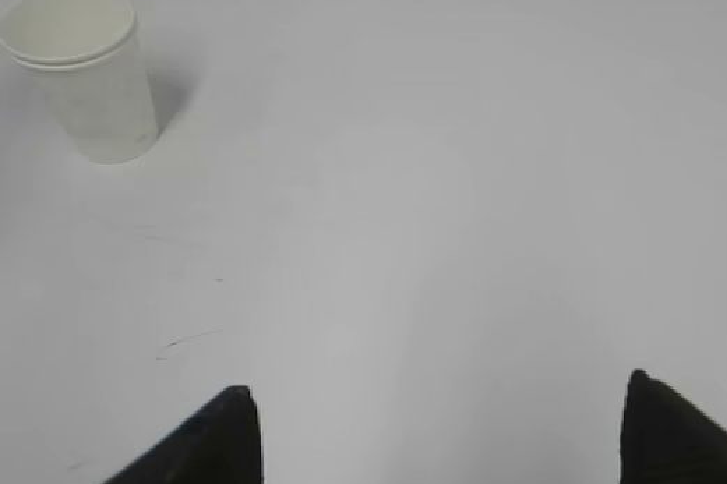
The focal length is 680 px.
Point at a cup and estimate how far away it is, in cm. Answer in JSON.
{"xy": [88, 71], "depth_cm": 38.9}
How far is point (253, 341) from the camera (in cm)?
37.8
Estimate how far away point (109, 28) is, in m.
0.423
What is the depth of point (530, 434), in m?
0.359
